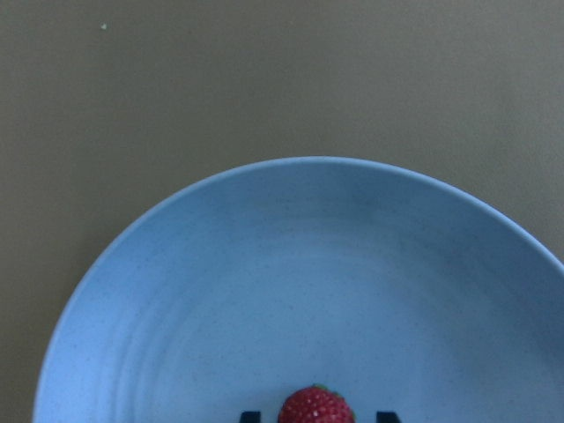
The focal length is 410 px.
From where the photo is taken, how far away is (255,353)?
0.582 feet

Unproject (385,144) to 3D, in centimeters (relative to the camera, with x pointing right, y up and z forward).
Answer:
(4.5, 2.9, 17.7)

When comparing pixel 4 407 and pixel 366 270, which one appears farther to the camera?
pixel 4 407

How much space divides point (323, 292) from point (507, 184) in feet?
0.289

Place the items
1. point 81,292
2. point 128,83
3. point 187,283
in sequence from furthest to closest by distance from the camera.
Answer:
point 128,83 > point 187,283 > point 81,292

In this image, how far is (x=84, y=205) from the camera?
19.9 cm

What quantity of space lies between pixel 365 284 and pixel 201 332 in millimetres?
75

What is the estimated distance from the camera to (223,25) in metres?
0.193

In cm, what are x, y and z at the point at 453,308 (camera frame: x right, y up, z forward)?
(6.9, -4.0, 16.4)

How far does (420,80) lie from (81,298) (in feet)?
0.541

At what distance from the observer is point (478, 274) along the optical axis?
0.517 feet

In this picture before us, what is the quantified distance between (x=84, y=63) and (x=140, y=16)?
3.7 cm

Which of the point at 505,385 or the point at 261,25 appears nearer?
the point at 505,385

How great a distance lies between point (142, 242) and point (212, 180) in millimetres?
38

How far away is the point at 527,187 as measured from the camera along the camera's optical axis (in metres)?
0.167

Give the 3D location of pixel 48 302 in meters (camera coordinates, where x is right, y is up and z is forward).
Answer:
(-0.115, -0.045, 0.199)

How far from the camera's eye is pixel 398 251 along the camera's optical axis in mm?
168

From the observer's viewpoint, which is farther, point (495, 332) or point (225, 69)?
point (225, 69)

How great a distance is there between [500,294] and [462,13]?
0.119 meters

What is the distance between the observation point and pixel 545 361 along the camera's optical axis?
15.0cm

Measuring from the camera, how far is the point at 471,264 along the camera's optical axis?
0.158 metres

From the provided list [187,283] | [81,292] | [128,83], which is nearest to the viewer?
[81,292]

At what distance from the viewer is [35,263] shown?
0.662 ft
